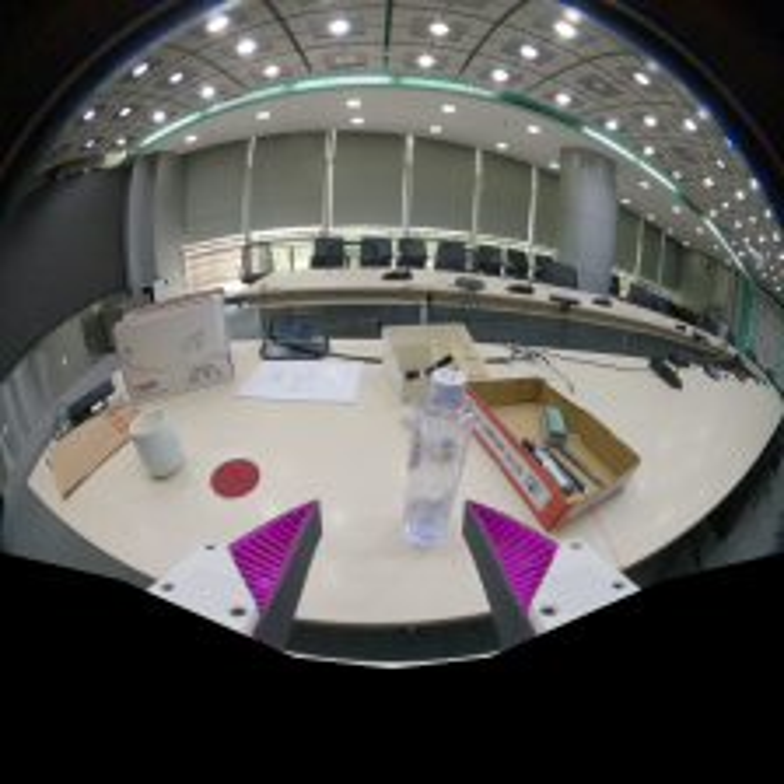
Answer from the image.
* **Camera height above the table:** 354 mm
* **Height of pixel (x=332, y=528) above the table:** 0 mm
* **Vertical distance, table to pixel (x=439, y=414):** 207 mm
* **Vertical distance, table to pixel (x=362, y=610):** 0 mm
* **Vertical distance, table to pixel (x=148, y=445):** 78 mm
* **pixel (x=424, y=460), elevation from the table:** 156 mm
